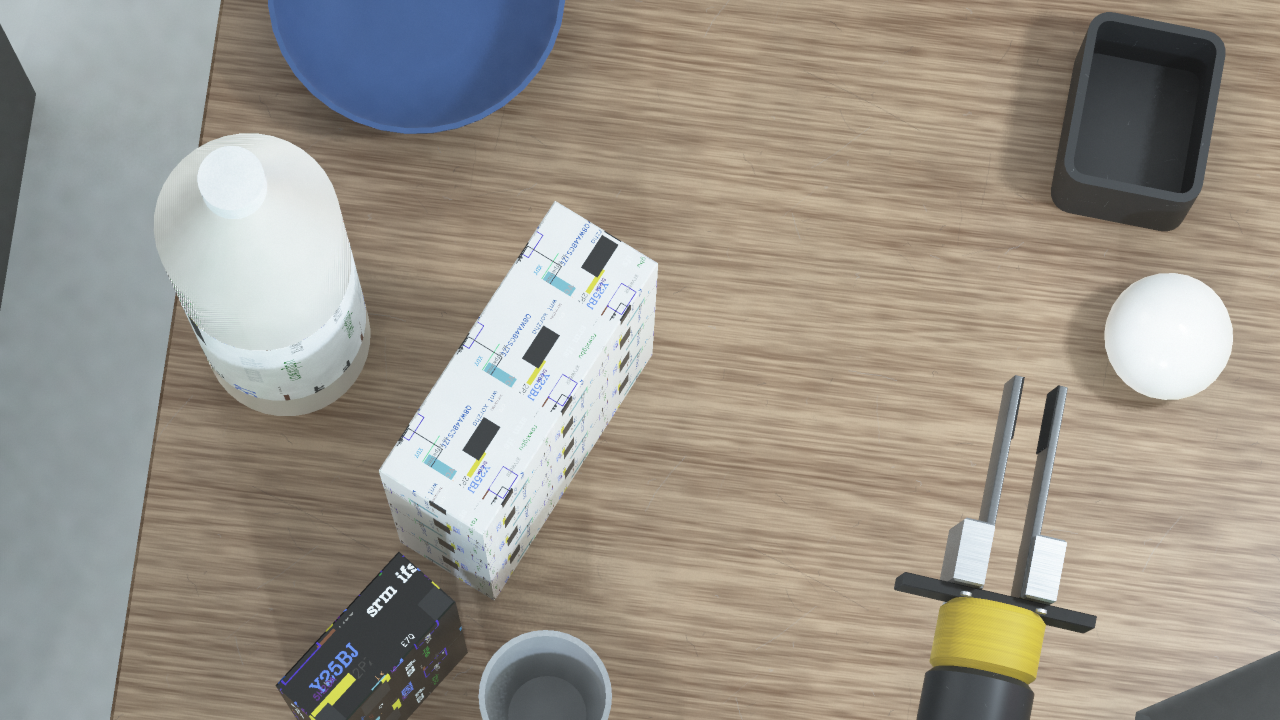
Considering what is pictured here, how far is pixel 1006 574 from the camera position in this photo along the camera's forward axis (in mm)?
1931

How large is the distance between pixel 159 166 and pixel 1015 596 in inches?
50.80

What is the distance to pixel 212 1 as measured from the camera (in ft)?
9.19

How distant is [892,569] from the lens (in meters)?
1.93

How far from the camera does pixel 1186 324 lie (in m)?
1.89

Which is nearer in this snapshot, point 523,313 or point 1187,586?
point 523,313

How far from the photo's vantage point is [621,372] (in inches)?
73.75

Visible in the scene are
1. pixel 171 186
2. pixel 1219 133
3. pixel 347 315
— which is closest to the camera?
pixel 171 186

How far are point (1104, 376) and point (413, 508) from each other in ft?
1.31

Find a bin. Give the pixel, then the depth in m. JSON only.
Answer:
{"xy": [1138, 121], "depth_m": 1.984}

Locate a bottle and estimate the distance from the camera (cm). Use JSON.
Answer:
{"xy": [264, 272], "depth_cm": 170.0}

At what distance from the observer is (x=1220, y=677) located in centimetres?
143.5

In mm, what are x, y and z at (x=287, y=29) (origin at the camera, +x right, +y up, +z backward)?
(-188, 177, -1961)

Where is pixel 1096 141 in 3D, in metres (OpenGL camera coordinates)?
(0.246, 0.118, -1.981)

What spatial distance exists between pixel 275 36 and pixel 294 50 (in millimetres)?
16

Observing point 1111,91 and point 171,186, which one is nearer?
point 171,186

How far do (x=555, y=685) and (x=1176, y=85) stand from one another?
1.536 feet

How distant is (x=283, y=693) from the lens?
5.731 feet

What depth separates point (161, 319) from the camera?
274.6cm
